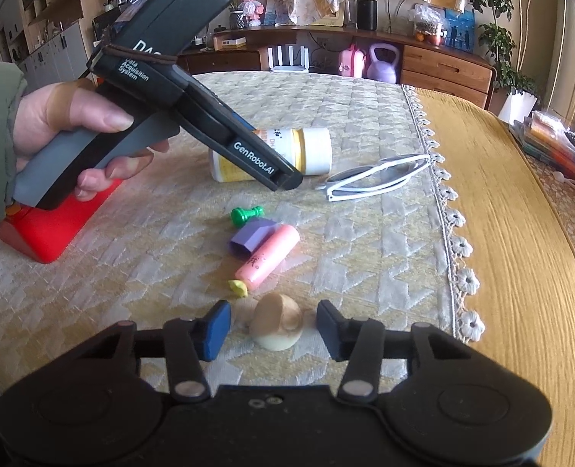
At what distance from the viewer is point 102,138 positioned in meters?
0.143

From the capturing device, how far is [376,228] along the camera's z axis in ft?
0.706

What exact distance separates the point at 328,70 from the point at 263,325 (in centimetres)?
183.3

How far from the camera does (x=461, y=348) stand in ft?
0.230

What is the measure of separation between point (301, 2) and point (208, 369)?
1.897m

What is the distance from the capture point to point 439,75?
116.2cm

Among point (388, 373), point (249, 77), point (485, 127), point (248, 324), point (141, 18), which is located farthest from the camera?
point (249, 77)

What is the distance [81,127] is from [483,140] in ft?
1.546

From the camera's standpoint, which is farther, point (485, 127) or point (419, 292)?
point (485, 127)

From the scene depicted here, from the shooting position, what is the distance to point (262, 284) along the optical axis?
183mm

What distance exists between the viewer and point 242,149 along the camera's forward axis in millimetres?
152

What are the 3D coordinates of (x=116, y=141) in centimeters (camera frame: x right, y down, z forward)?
(-10.9, -6.0, 15.2)

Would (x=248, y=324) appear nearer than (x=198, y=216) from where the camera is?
Yes

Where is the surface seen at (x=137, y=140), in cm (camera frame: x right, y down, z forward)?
(-9.8, -6.2, 16.1)

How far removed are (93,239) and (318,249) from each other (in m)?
0.199

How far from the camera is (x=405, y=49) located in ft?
3.779

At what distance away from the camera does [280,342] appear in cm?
14.1

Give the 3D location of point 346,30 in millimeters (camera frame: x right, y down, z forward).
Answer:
(346, -1152, 1297)

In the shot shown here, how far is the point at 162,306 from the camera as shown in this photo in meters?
0.171

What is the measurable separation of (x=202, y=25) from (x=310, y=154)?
5.44 inches

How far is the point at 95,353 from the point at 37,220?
0.197 m

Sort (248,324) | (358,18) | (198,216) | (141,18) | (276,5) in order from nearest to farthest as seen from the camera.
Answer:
(141,18), (248,324), (198,216), (358,18), (276,5)

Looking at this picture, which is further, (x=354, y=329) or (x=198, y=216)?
(x=198, y=216)
